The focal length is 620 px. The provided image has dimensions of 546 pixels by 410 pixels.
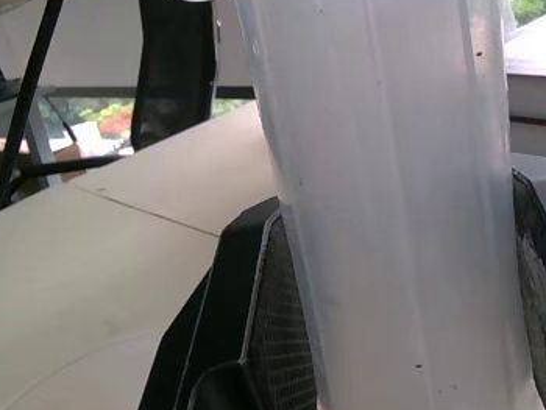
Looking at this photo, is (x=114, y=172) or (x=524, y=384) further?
(x=114, y=172)

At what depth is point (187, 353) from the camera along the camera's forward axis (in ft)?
0.223

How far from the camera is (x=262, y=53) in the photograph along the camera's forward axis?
82 millimetres

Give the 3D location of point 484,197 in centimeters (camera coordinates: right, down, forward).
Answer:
(2.8, -0.1, 8.0)

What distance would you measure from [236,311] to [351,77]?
3.2cm

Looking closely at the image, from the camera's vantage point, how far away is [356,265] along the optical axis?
8.4 centimetres

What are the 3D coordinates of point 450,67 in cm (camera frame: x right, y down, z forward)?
(2.2, -1.7, 7.5)

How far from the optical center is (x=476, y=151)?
0.078 m

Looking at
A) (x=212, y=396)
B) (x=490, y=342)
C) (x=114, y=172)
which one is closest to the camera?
(x=212, y=396)

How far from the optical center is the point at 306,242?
0.086 metres

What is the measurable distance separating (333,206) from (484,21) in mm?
31

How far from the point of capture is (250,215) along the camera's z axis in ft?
0.298

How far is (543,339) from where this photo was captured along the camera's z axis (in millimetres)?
76

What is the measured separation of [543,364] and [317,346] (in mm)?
32

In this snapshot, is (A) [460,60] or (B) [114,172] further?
(B) [114,172]

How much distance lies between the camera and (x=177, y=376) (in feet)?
0.216

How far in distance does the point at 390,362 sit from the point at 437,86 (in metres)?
0.040

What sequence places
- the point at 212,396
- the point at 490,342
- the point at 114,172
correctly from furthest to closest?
1. the point at 114,172
2. the point at 490,342
3. the point at 212,396

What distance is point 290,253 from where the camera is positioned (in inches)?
3.62

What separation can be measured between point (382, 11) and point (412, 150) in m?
0.018

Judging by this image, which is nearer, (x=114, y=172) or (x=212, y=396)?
(x=212, y=396)

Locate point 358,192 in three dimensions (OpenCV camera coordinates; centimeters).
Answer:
(1.1, -0.2, 8.0)

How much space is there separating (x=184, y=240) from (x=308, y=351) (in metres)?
0.425
